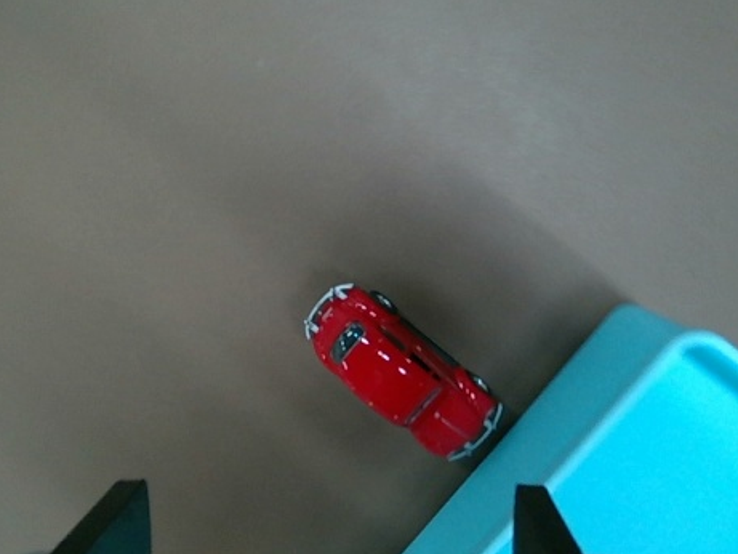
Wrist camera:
- More than 70cm between the camera and the point at 676,55?
A) No B) Yes
- A
- Can you measure the point at 152,466 to the point at 380,192?
A) 21.4cm B) 47.0cm C) 9.7cm D) 103.4cm
- A
- distance camera the point at 114,361
A) 36.5cm B) 110.5cm C) 76.4cm D) 52.8cm
- A
- Distance between the point at 325,173 and the point at 202,24 please
A) 10.1cm B) 4.8cm C) 21.1cm D) 44.2cm
- A
- What's the depth of the point at 152,466 in this frame?
A) 106.2cm B) 37.4cm C) 63.1cm
- B
- Not the pixel distance, the real one: how far is the point at 21,290 from the point at 676,55?
A) 38.0cm B) 22.5cm
- A
